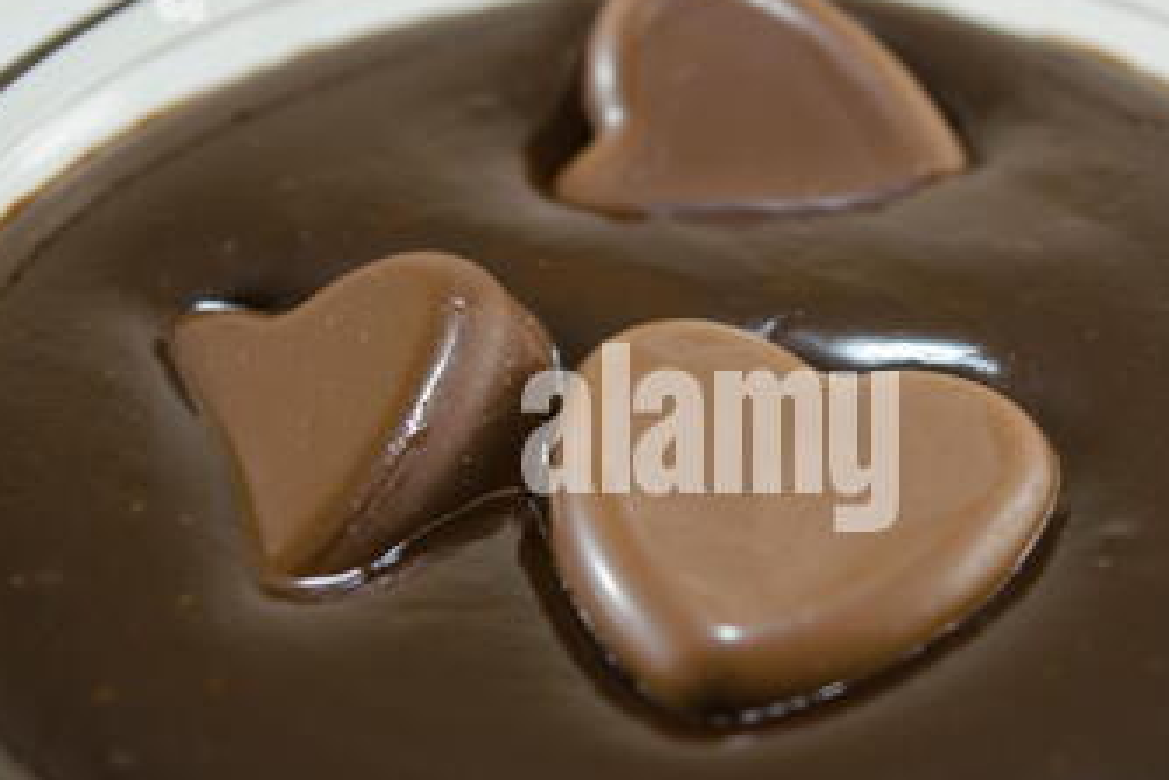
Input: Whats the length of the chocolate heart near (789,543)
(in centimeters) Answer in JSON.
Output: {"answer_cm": 2.8}
